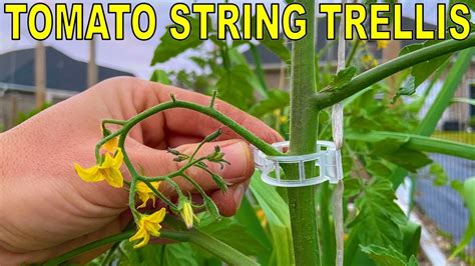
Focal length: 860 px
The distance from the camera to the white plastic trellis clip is 37.2 cm.
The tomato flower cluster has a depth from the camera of 37.5 cm.
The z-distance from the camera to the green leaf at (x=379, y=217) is 51.1 cm.
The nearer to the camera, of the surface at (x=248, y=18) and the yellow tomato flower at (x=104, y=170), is the yellow tomato flower at (x=104, y=170).
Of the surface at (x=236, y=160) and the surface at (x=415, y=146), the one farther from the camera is the surface at (x=415, y=146).
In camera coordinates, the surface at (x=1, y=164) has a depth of 43.9 cm.
